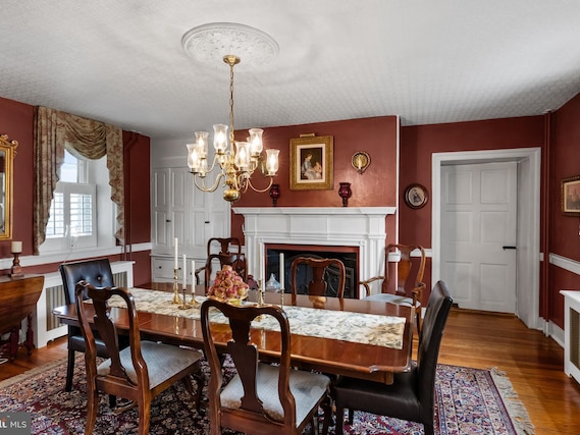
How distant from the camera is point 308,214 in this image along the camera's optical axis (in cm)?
446

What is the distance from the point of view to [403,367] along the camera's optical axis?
5.15ft

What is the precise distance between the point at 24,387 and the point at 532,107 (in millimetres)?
5078

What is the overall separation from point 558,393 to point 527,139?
8.79ft

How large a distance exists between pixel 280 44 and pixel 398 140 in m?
2.23

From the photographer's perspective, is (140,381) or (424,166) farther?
(424,166)

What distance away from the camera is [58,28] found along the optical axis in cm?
216

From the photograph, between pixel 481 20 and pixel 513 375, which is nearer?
pixel 481 20

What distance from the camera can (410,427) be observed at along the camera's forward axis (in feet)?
7.46

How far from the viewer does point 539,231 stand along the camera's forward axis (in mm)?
4105

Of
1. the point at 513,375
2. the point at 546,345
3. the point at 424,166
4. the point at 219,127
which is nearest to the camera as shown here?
the point at 219,127

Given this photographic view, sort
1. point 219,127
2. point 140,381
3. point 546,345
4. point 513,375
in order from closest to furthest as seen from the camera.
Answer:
1. point 140,381
2. point 219,127
3. point 513,375
4. point 546,345

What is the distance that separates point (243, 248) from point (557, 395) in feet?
11.5

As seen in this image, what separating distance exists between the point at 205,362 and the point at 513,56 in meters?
3.33

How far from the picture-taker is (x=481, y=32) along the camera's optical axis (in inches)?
86.9

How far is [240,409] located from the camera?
1.70 metres

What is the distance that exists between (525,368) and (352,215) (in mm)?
2123

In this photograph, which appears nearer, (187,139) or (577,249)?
(577,249)

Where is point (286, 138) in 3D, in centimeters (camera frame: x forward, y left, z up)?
(463, 4, 99)

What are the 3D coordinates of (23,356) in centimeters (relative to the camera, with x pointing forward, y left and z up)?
(339, 243, -127)

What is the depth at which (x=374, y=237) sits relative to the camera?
418 centimetres

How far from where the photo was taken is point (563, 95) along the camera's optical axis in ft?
11.0

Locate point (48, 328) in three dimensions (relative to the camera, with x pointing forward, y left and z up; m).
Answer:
(3.69, 2.41, -1.11)
